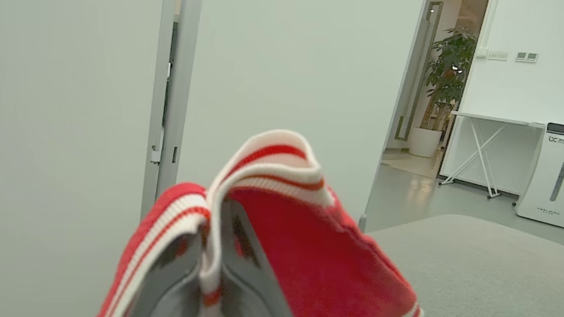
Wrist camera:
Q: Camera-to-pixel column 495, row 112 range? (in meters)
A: 3.75
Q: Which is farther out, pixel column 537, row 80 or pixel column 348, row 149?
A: pixel column 537, row 80
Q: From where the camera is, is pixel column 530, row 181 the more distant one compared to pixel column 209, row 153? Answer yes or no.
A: yes
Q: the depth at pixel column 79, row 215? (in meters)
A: 0.63
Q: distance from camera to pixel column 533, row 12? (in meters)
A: 3.52
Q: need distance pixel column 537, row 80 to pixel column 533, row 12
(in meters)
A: 0.54
